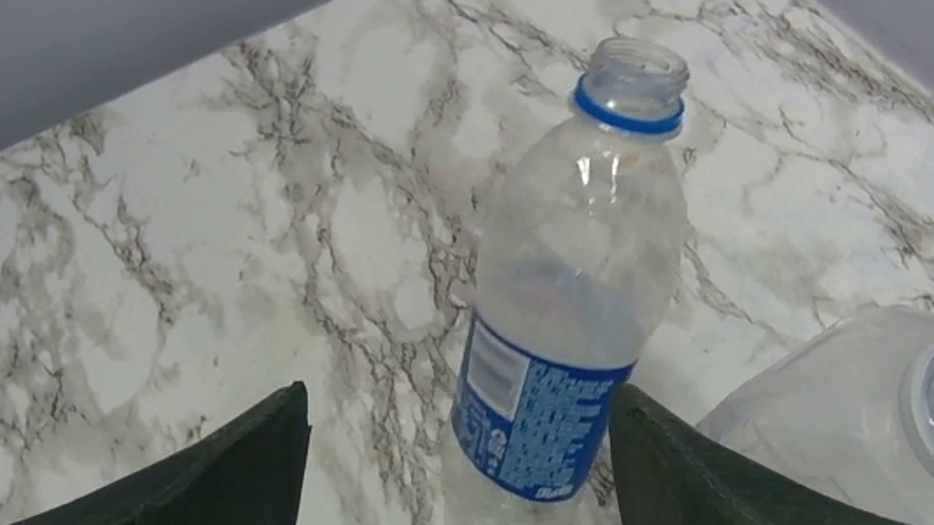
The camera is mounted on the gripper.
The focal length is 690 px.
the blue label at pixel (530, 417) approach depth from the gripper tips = 4.6 cm
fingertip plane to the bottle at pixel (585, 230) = 6.7 cm
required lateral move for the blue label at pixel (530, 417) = right
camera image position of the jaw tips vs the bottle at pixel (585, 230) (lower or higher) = lower
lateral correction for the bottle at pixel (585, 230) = right: 3.6 cm
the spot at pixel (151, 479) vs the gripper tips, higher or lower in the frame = lower
